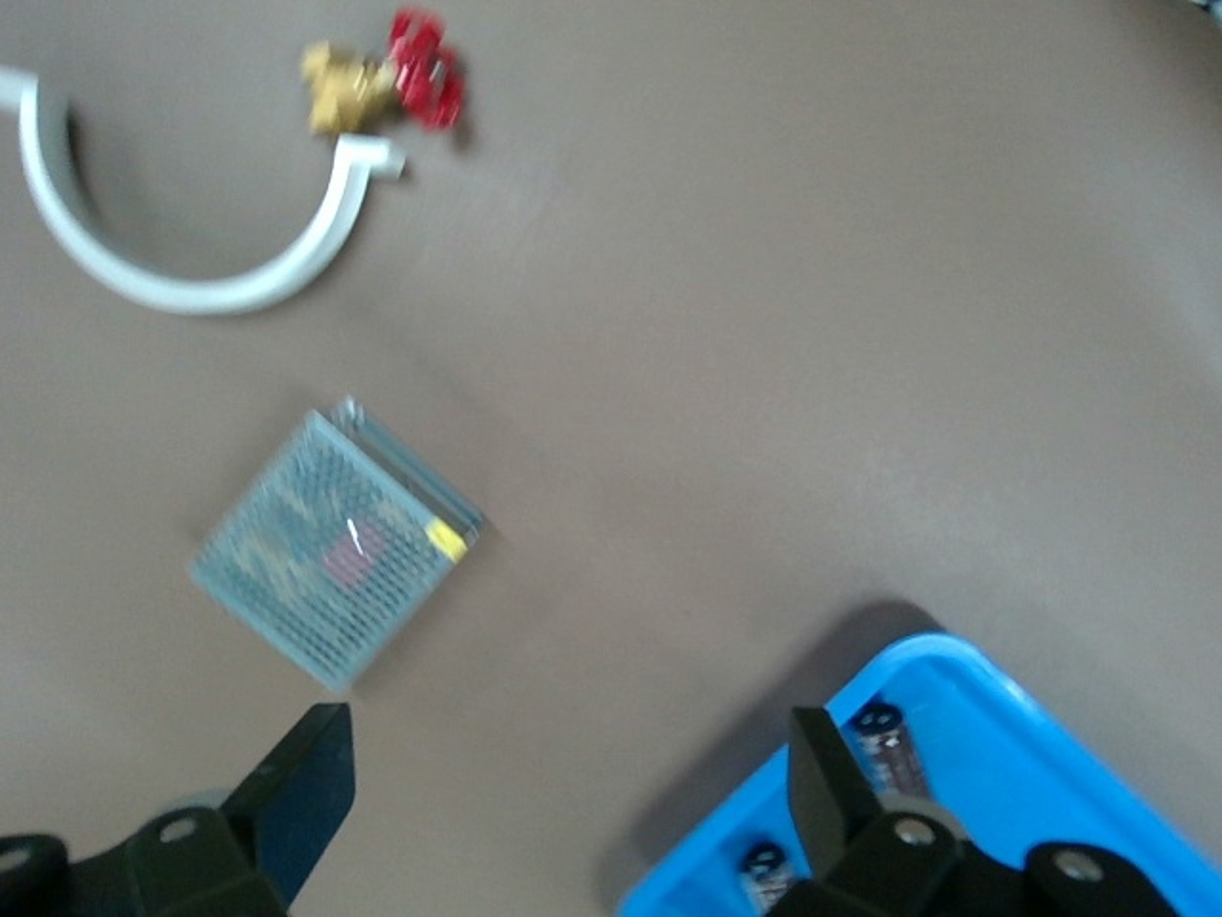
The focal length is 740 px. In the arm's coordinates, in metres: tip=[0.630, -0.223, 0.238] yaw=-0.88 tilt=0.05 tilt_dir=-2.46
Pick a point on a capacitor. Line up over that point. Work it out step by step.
Capacitor: at (890, 746)
Spot straight below the gripper: (598, 517)
Error right in the image ≈ 0.154 m
Error up in the image ≈ -0.122 m
Image right, in the arm's axes = (cos(yaw), sin(yaw)) = (cos(-0.88), sin(-0.88)) = (0.637, -0.771)
Image up, in the arm's axes = (-sin(yaw), cos(yaw)) = (0.771, 0.637)
Move = error right × image right + error up × image up = 0.154 × (0.637, -0.771) + (-0.122) × (0.771, 0.637) = (0.004, -0.196) m
Goal = tip + move = (0.630, -0.223) + (0.004, -0.196) = (0.634, -0.419) m
Length of the move = √(0.004² + (-0.196)²) = 0.196 m
Lined up to begin with (within 0.02 m)? 0.196 ≥ 0.02, so no
